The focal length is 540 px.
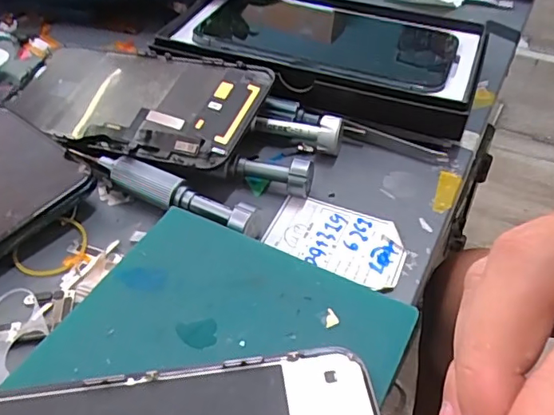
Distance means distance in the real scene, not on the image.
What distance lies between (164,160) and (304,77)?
0.09 metres

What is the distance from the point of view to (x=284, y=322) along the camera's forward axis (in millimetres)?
187

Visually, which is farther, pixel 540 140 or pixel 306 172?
pixel 540 140

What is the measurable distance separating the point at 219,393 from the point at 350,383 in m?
0.04

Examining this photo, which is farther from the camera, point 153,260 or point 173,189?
point 173,189

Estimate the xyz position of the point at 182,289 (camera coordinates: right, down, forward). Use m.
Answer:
(-0.035, 0.030, 0.197)

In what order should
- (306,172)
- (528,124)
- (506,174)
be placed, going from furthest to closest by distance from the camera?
(528,124) → (506,174) → (306,172)

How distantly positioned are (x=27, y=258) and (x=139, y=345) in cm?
8.1

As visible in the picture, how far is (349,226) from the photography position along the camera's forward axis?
0.24 metres

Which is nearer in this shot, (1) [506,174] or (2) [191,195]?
(2) [191,195]

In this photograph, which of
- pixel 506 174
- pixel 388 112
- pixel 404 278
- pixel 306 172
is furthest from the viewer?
pixel 506 174

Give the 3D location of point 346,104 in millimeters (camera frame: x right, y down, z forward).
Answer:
(36, -54, 281)

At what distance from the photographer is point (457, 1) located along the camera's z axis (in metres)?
0.40

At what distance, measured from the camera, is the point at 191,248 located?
0.689 feet

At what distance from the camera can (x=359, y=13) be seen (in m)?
0.35

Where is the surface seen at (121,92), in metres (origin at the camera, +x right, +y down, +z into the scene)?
(-0.082, -0.061, 0.285)

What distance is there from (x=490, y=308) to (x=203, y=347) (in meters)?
0.09

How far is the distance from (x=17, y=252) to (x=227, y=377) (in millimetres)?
116

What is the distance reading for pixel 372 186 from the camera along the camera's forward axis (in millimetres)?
261

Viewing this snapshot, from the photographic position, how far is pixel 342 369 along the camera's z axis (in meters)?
0.17

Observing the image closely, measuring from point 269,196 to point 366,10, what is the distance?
0.540 feet

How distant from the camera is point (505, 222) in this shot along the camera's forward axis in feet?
4.21

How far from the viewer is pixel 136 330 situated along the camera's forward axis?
0.18 meters
